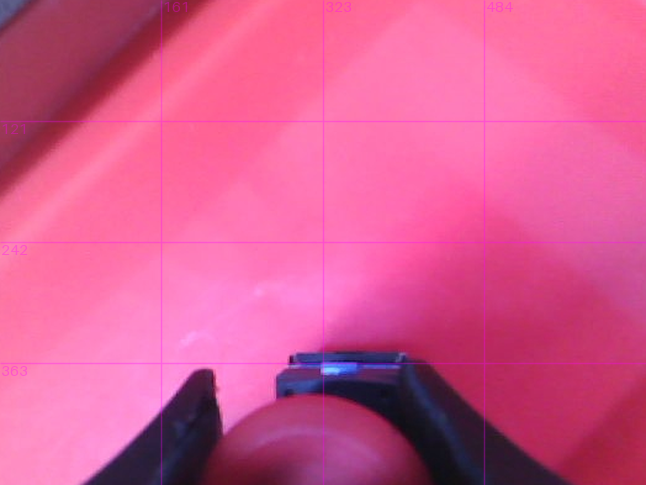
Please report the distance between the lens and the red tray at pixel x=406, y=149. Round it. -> Looks like 19cm.
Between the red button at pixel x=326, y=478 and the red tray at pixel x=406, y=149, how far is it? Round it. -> It comes to 12cm.
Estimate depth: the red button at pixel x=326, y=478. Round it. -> Close to 9cm.
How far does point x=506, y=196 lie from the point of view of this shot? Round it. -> Estimated at 18cm.
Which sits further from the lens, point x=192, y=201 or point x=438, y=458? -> That's point x=192, y=201.
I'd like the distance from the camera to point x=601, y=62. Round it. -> Roughly 19cm from the viewpoint.
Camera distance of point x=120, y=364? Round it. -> Point x=120, y=364 sits about 19cm away.
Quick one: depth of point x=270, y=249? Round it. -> Somewhere near 19cm.
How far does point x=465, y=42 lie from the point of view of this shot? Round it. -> Depth: 20cm.
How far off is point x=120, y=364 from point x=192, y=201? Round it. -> Straight line: 6cm.
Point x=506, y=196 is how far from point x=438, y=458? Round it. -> About 11cm, straight-line.
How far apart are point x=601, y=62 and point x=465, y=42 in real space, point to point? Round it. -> Straight line: 4cm.
